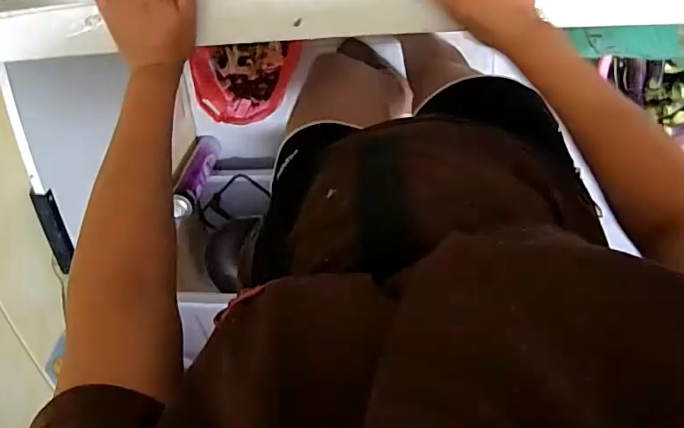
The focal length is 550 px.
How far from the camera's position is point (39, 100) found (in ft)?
2.042

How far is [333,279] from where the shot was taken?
30.4 cm

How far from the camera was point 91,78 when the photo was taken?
613mm

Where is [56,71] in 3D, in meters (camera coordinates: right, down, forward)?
(-0.363, -0.155, 0.602)

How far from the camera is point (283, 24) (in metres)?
0.490

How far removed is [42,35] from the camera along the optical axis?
52.6 centimetres

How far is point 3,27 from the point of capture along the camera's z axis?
20.03 inches

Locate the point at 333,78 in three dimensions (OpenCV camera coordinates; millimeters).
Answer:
(-13, -206, 812)

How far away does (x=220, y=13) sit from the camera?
49.3 centimetres

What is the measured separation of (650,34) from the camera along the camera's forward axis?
735mm

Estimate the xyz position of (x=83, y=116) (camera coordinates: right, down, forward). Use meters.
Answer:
(-0.336, -0.107, 0.644)

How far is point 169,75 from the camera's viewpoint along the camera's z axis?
0.466 meters
